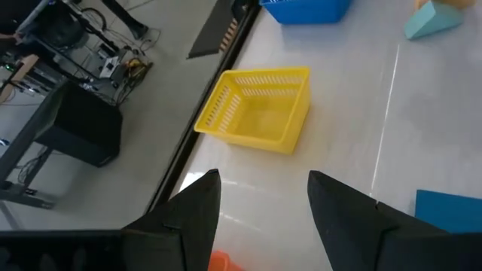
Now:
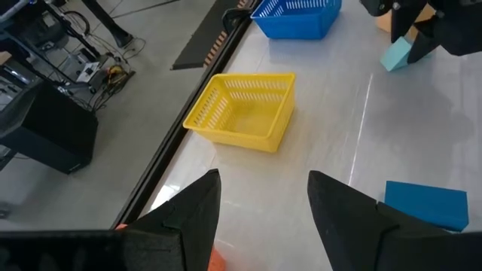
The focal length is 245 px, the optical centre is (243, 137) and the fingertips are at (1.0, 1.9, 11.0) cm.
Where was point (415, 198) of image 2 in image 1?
[451, 212]
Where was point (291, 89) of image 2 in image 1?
[305, 83]
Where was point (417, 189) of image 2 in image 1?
[452, 200]
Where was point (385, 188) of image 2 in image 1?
[416, 198]
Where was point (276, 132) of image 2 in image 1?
[290, 135]
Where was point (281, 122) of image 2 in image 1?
[296, 122]
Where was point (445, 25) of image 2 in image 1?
out of view
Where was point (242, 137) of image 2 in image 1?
[255, 140]
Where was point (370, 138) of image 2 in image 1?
[396, 136]
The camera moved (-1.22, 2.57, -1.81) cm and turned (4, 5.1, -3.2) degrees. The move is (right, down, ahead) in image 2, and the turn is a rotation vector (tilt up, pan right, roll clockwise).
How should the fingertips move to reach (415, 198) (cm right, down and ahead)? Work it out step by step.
Same point in image 1: (451, 212)
Lens distortion: small
Without the rotation = (451, 212) rotated by (-4, -5.1, 3.2) degrees = (416, 236)
Shift in y = 236 - 198 = 38 px
Pixels from centre = 236 - 137 = 99 px
Depth = (focal length * move down - pixels from centre * move ahead) / shift = (245 * 2.57 - 99 * (-1.81)) / 38 = (629.65 - (-179.19)) / 38 = 808.84 / 38 = 21.3 cm
Right of the camera: about 15.2 cm
Down from the camera: about 5.4 cm
Offset = (right, down, depth) - fingertips = (15.2, 5.4, 21.3) - (1.0, 1.9, 11.0) = (14.2, 3.5, 10.3) cm
If I closed now, would that point be between the fingertips? no
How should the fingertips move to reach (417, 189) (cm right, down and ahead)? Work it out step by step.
Same point in image 1: (452, 200)
Lens distortion: small
Without the rotation = (452, 200) rotated by (-4, -5.1, 3.2) degrees = (417, 224)
Shift in y = 224 - 189 = 35 px
Pixels from centre = 224 - 137 = 87 px
Depth = (focal length * move down - pixels from centre * move ahead) / shift = (245 * 2.57 - 87 * (-1.81)) / 35 = (629.65 - (-157.47)) / 35 = 787.12 / 35 = 22.5 cm
Right of the camera: about 16.2 cm
Down from the camera: about 4.8 cm
Offset = (right, down, depth) - fingertips = (16.2, 4.8, 22.5) - (1.0, 1.9, 11.0) = (15.2, 2.9, 11.5) cm
If I closed now, would that point be between the fingertips? no
